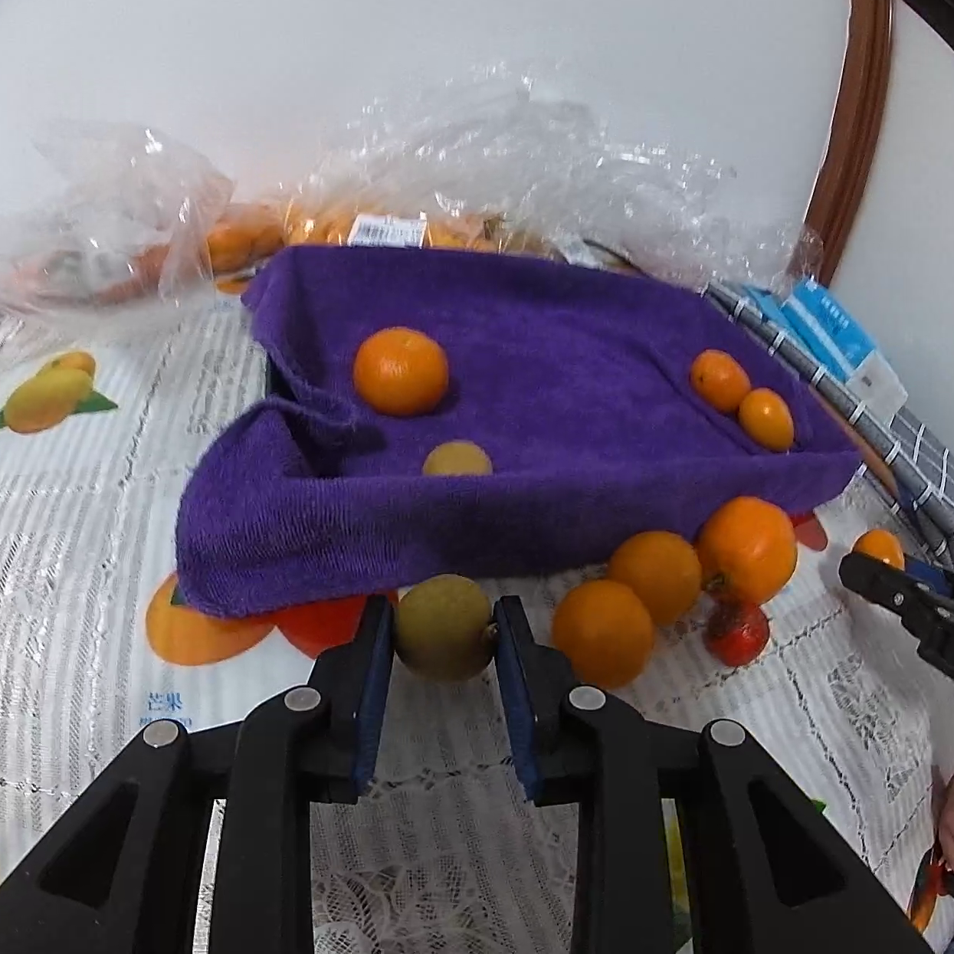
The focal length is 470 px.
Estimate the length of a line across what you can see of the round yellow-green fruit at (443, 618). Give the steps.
True size ≈ 2.7 cm
Edge pixels: (443, 575), (443, 680)
Apparent size = 680 - 575 = 105 px
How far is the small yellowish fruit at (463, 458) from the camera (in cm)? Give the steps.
True size ≈ 2.1 cm
Edge pixels: (426, 458), (489, 458)
Apparent size = 489 - 426 = 63 px
Depth = focal length × true size / apparent size = 470 × 2.1 / 63 = 15.7 cm
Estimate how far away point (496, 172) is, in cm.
35.1
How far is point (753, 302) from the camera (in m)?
0.327
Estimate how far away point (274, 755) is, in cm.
6.2
